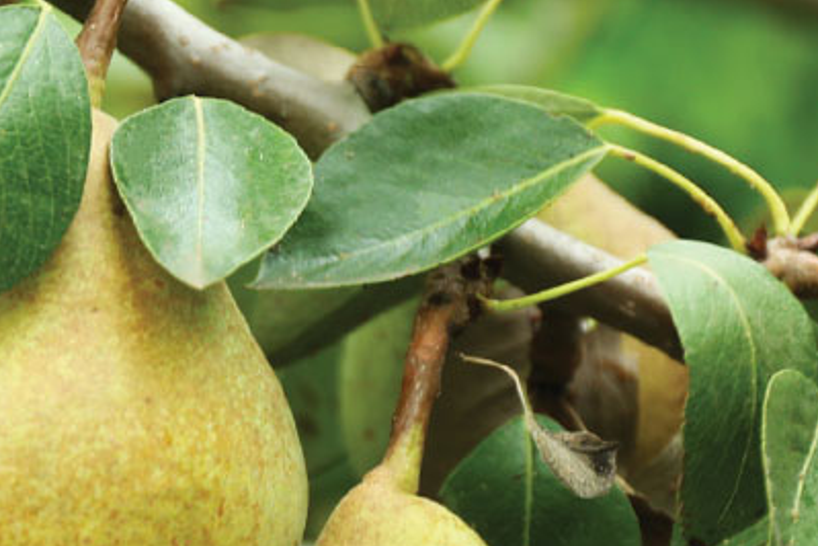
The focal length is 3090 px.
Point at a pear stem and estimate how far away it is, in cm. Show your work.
Location: (423, 376)
Edge pixels: (396, 483), (450, 276)
Apparent size = sqrt((450 - 396)^2 + (483 - 276)^2) = 214 px
Actual size: about 3.2 cm
Distance from the camera = focal length * actual size / apparent size = 3090 * 3.2 / 214 = 46.2 cm
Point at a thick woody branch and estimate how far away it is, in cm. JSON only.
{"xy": [337, 113], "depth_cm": 49.1}
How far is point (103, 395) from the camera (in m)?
0.409
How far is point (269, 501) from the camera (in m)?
0.422
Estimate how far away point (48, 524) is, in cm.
40.4
